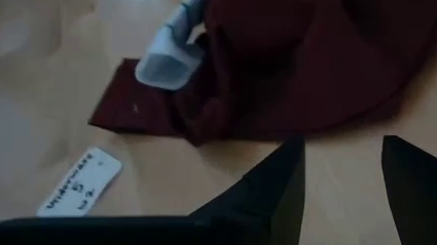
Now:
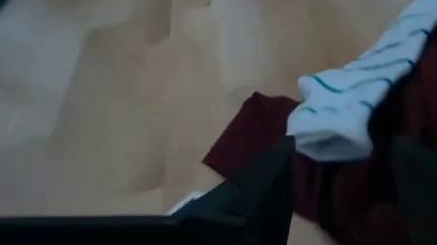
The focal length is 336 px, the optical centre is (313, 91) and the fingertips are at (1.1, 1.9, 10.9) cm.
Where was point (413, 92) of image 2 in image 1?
[209, 10]
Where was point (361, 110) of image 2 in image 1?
[165, 31]
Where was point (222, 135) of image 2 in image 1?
[103, 99]
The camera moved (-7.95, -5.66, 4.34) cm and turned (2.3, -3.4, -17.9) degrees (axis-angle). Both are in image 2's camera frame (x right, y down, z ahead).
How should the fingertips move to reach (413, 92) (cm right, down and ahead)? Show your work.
Match in image 1: (209, 10)
Lens distortion: small
Without the rotation = (209, 10) rotated by (-2.3, 3.4, 17.9) degrees = (258, 1)
Shift in x = 258 - 413 = -155 px
Pixels from centre = 258 - 313 = -55 px
Depth = (focal length * move right - pixels from centre * move ahead) / shift = (336 * (-7.95) - (-55) * 4.34) / (-155) = (-2671.2 - (-238.7)) / (-155) = -2432.5 / (-155) = 15.7 cm
Right of the camera = (x - centre x) * depth / focal length = (413 - 313) * 15.7 / 336 = 4.7 cm
Down from the camera = (y - centre y) * depth / focal length = (92 - 91) * 15.7 / 336 = 0.0 cm
From the fingertips = (right, down, depth) - fingertips = (4.7, 0.0, 15.7) - (1.1, 1.9, 10.9) = (3.6, -1.9, 4.8) cm
Is that point where the fingertips would close? no
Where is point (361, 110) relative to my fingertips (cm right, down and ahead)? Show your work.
Match in image 1: (165, 31)
Lens distortion: small
Without the rotation = (165, 31) rotated by (-2.3, 3.4, 17.9) degrees = (212, 8)
Shift in x = 212 - 361 = -149 px
Pixels from centre = 212 - 313 = -101 px
Depth = (focal length * move right - pixels from centre * move ahead) / shift = (336 * (-7.95) - (-101) * 4.34) / (-149) = (-2671.2 - (-438.34)) / (-149) = -2232.86 / (-149) = 15.0 cm
Right of the camera = (x - centre x) * depth / focal length = (361 - 313) * 15.0 / 336 = 2.1 cm
Down from the camera = (y - centre y) * depth / focal length = (110 - 91) * 15.0 / 336 = 0.8 cm
From the fingertips = (right, down, depth) - fingertips = (2.1, 0.8, 15.0) - (1.1, 1.9, 10.9) = (1.0, -1.1, 4.1) cm
Is that point where the fingertips would close? no
